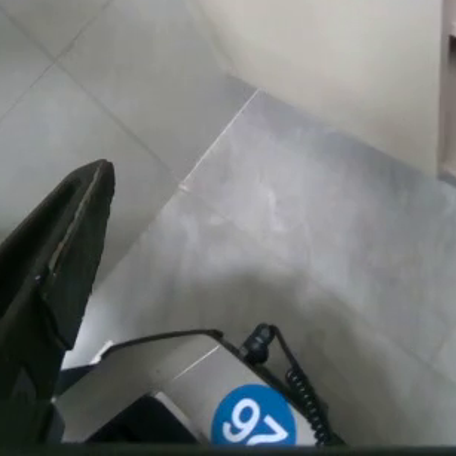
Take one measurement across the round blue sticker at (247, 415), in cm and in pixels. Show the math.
True size ≈ 9.0 cm
Opposite edges: (214, 415), (293, 415)
Size in pixels = 293 - 214 = 79 px
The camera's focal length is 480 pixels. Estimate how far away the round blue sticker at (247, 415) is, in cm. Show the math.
Depth = focal length * true size / size in pixels = 480 * 9.0 / 79 = 54.7 cm
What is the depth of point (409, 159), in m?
0.710
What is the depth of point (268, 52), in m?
0.721
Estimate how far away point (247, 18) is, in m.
0.669
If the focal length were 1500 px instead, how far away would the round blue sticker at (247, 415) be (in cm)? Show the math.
Depth = focal length * true size / size in pixels = 1500 * 9.0 / 79 = 170.9 cm
